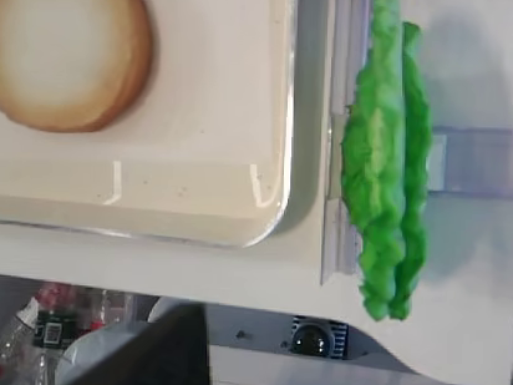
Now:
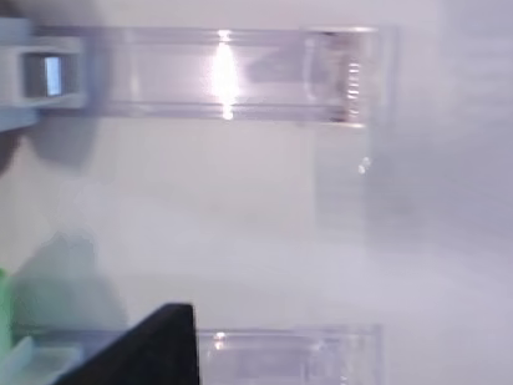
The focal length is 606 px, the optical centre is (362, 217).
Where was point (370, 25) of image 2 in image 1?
out of view
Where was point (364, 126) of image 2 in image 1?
out of view
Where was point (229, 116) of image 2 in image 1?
out of view
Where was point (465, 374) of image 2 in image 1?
out of view
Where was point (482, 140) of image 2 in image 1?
out of view
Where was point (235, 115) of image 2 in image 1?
out of view
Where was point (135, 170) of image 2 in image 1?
out of view
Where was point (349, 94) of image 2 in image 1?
out of view
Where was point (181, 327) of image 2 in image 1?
on the gripper
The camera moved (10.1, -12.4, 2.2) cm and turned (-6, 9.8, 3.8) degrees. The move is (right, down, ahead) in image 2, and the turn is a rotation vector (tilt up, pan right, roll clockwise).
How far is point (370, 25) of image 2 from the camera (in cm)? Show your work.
Match in image 1: out of view, so can't triangulate
Depth ≈ 23.0 cm
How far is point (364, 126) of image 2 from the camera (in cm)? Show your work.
Match in image 1: out of view, so can't triangulate
Depth ≈ 23.9 cm
